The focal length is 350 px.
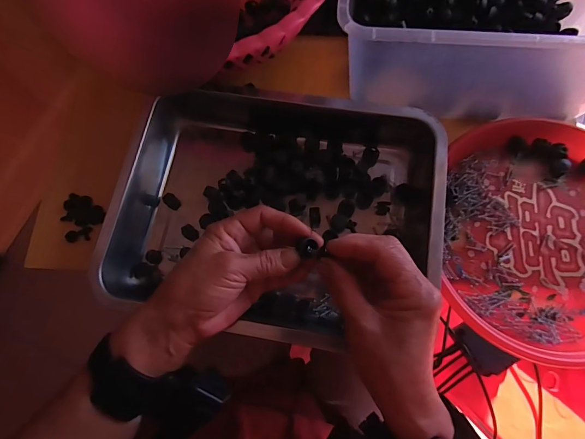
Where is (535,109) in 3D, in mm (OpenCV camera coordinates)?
(266, -120, 379)

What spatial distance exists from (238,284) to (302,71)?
27.7 cm

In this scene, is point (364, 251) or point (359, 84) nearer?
point (364, 251)

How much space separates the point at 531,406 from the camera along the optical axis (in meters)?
0.51

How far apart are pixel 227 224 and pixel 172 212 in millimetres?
125

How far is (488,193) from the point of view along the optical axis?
359 mm

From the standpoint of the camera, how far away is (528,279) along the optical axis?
33.9 cm

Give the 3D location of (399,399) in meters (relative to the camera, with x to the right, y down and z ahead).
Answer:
(0.067, 0.112, 0.216)

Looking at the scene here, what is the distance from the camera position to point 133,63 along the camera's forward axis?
44.3 centimetres

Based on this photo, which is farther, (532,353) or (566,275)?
(566,275)

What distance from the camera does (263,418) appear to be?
0.31 metres

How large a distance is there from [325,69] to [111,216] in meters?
0.29

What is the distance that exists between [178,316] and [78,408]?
90 millimetres

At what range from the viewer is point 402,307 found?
0.722 ft

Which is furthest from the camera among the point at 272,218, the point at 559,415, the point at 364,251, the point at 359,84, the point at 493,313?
the point at 559,415

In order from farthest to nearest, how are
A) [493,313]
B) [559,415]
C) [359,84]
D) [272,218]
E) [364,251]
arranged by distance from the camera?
[559,415], [359,84], [493,313], [272,218], [364,251]

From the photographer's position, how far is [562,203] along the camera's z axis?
14.17 inches

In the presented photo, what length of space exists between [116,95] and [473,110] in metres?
0.43

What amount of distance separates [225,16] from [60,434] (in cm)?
48.8

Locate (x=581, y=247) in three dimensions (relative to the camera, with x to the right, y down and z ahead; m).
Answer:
(0.291, 0.028, 0.347)

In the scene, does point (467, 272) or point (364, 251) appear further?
point (467, 272)

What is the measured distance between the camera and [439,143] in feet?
1.09

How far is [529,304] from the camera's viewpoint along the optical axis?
0.33 m
